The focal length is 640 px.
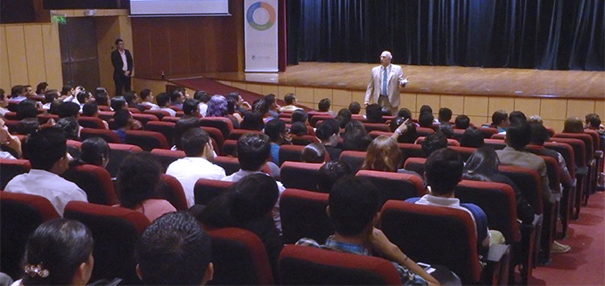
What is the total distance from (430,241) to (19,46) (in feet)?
26.7

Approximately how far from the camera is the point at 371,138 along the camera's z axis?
15.8ft

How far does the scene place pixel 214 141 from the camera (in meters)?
4.73

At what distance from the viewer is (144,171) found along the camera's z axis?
2.52 meters

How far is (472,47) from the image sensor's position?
1397cm

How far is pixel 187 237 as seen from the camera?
1.61 metres

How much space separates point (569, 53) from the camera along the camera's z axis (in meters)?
13.1

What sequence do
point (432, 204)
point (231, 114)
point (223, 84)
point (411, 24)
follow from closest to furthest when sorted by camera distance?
1. point (432, 204)
2. point (231, 114)
3. point (223, 84)
4. point (411, 24)

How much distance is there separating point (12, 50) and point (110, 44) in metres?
2.53

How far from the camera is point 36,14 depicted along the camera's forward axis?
977 cm

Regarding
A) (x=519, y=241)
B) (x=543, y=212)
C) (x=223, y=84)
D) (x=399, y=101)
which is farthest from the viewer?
(x=223, y=84)

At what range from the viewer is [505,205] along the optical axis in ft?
9.49

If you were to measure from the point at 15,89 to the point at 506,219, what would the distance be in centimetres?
629

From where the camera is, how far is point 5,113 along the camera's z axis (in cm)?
584

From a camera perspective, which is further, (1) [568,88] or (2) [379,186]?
(1) [568,88]

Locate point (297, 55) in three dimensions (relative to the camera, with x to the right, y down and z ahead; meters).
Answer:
(-0.12, -1.98, 14.58)

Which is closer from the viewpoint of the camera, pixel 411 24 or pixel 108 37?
pixel 108 37

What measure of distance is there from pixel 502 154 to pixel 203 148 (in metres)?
1.82

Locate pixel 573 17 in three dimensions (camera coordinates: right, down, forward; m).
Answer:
(5.47, -2.54, 12.98)

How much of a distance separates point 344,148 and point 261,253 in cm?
256

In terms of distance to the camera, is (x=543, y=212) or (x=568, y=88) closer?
(x=543, y=212)

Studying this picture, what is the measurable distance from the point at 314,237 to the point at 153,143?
2138mm

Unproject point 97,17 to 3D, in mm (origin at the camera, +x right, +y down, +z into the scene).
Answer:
(-3582, -2196, 11227)
